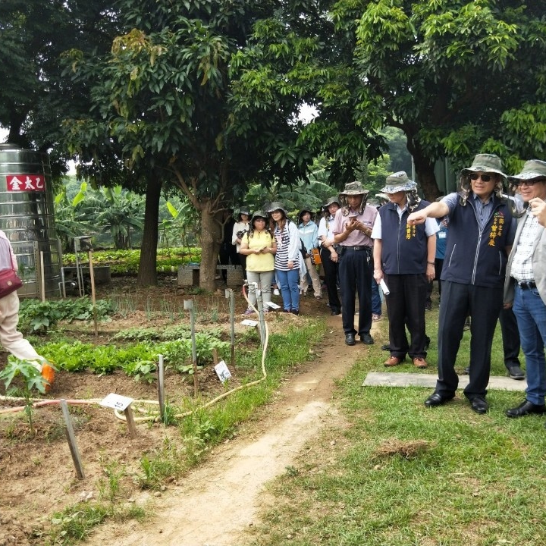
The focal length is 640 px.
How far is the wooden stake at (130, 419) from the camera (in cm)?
442.2
